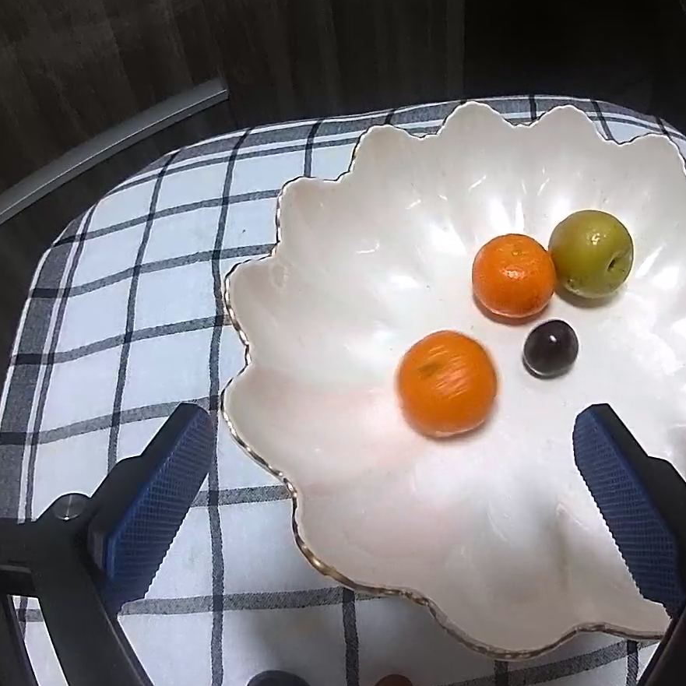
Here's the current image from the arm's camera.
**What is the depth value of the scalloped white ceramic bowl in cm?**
Depth: 18.4 cm.

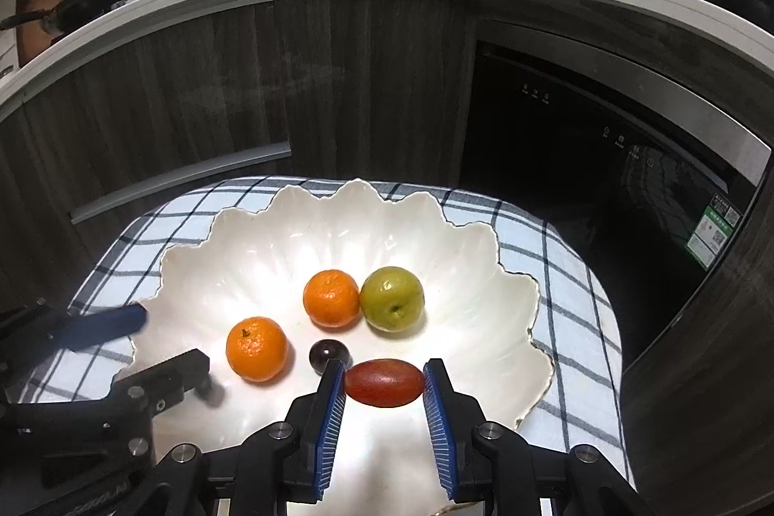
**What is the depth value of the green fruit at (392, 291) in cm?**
Depth: 22.5 cm.

